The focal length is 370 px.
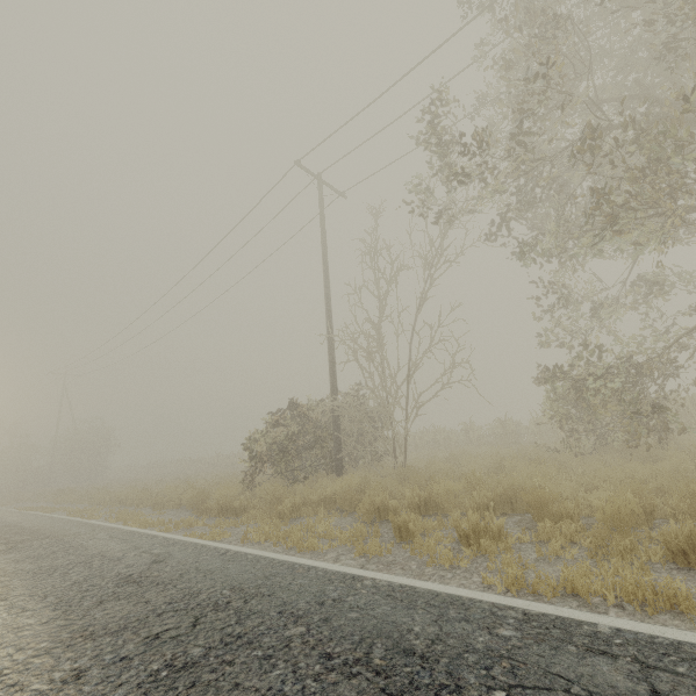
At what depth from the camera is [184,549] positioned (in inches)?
218

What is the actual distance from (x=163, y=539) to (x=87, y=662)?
4.47 meters

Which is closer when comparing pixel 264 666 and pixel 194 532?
pixel 264 666

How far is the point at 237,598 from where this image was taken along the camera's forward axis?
3287mm

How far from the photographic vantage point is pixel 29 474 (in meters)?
34.8

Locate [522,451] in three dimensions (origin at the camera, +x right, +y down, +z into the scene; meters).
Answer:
(5.89, 3.49, 12.44)

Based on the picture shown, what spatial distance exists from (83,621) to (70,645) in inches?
19.7

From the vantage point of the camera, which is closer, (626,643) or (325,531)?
(626,643)

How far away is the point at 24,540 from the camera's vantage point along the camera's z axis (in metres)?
7.68

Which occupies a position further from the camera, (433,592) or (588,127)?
(588,127)

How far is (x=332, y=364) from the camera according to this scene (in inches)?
519

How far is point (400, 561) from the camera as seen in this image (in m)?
4.36

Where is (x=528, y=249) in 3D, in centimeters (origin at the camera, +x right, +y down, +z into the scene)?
(423, -231, 864)

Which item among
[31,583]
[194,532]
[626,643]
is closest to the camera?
[626,643]

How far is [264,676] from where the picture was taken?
2.07 meters

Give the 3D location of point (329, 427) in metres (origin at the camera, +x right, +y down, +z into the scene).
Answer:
(-0.71, 3.12, 14.67)

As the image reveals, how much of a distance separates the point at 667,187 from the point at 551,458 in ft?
22.9

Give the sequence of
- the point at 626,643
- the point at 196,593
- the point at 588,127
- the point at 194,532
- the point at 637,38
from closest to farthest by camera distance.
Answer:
the point at 626,643
the point at 196,593
the point at 588,127
the point at 194,532
the point at 637,38

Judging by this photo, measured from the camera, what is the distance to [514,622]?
2418 mm

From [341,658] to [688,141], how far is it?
7624 millimetres

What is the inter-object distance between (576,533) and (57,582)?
19.9 ft
